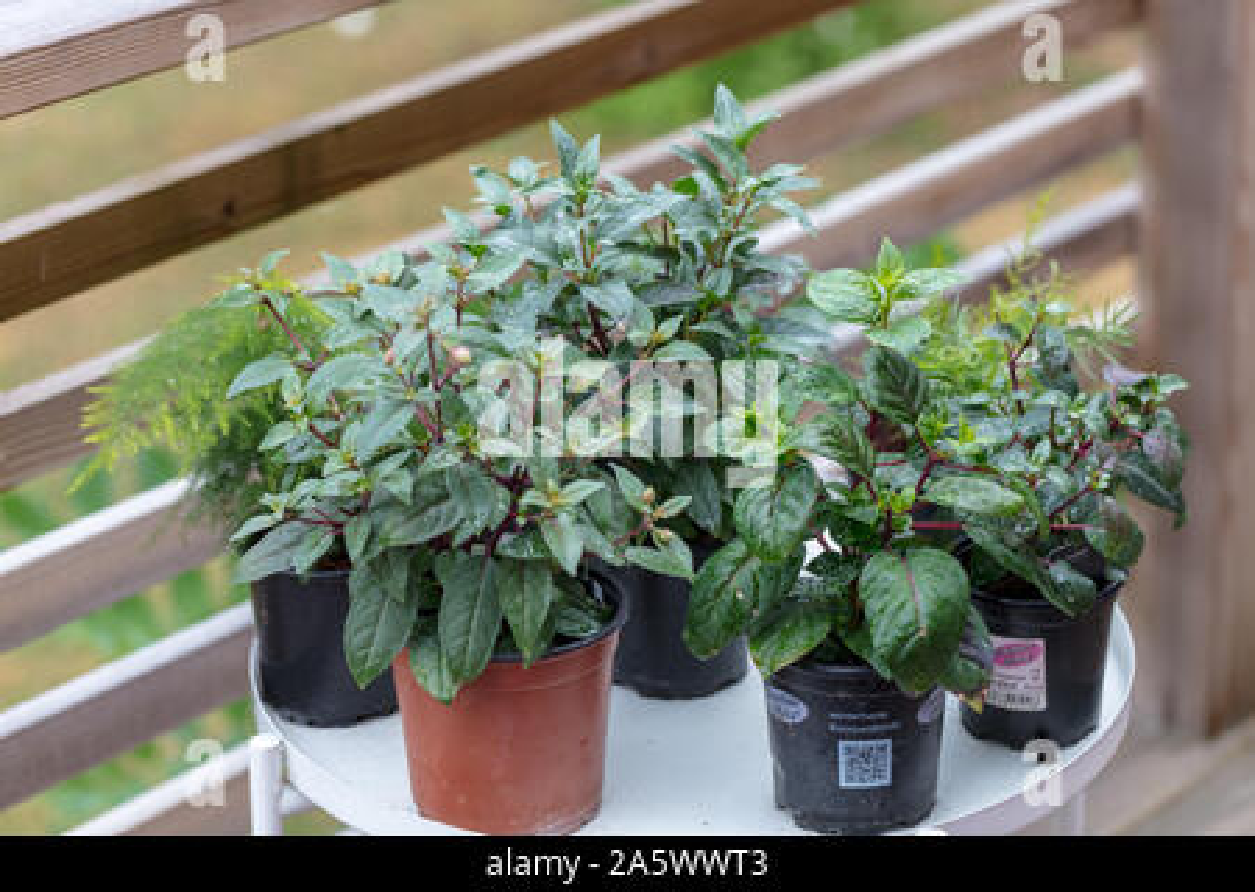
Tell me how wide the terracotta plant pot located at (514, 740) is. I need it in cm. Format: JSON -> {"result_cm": 12.7}
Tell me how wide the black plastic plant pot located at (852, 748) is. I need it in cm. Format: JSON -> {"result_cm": 11.7}
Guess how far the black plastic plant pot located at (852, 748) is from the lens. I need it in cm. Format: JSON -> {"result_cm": 144.3}
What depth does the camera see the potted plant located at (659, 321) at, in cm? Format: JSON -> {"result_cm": 151.8}
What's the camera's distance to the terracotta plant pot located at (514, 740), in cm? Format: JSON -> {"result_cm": 145.2}
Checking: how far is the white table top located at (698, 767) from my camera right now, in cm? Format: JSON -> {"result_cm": 155.5}
